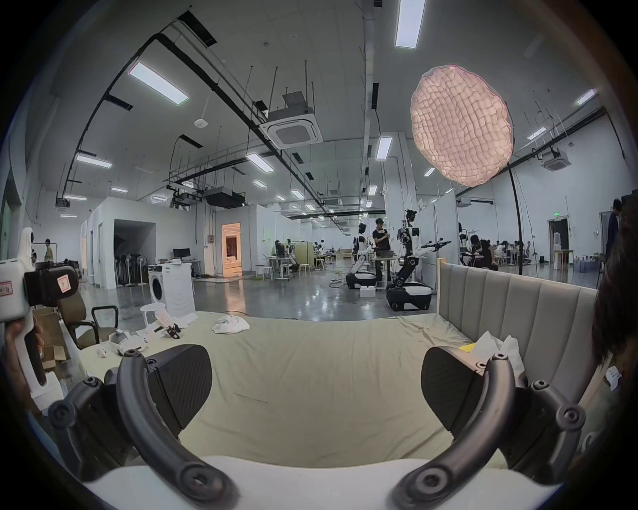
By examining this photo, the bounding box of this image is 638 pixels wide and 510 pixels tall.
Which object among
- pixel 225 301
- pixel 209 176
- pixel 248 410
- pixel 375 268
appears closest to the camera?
pixel 248 410

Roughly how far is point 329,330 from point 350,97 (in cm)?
574.5

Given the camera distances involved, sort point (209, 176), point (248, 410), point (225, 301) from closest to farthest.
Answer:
point (248, 410) < point (225, 301) < point (209, 176)

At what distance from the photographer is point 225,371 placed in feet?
2.040

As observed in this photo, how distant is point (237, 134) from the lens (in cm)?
521.1

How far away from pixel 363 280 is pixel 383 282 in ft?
1.688

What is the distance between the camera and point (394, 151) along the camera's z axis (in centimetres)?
578.7

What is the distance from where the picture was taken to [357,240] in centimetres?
438.2

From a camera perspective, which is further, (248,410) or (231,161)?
(231,161)

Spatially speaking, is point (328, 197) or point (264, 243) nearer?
point (264, 243)

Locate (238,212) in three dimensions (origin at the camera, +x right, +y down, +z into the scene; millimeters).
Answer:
(-3455, -1843, 7484)

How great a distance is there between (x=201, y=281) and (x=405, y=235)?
6751 millimetres

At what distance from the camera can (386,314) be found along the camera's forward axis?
8.381 ft

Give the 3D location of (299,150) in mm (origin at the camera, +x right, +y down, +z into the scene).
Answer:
(-802, -4236, 6854)

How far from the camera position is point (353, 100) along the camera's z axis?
4142 millimetres

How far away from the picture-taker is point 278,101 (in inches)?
162.80

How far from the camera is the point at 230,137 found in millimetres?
5309

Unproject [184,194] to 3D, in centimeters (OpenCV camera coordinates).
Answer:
(-541.1, -244.6, 611.4)

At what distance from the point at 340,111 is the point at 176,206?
7287 millimetres

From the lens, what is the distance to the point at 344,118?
499.3 cm

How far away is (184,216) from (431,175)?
10.722 meters

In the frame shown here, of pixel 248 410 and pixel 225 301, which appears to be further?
pixel 225 301

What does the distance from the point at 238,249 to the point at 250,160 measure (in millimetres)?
4281
